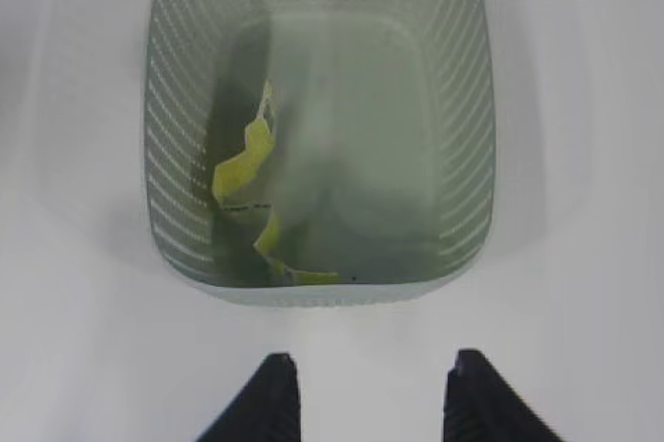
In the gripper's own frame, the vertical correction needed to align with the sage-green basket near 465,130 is 2.5 centimeters down.
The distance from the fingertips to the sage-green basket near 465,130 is 24.5 centimeters.
